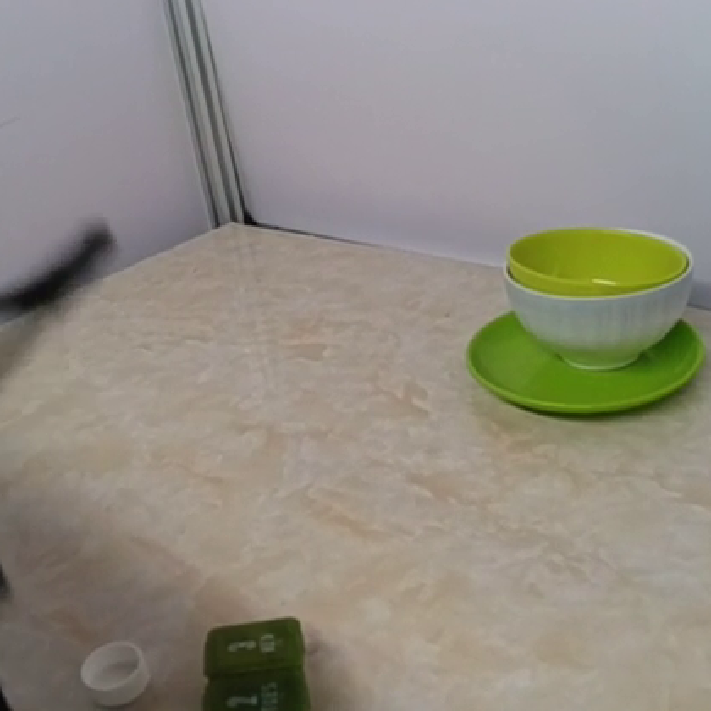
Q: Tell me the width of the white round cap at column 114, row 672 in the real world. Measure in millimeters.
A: 29
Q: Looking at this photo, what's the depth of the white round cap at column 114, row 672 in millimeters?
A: 379
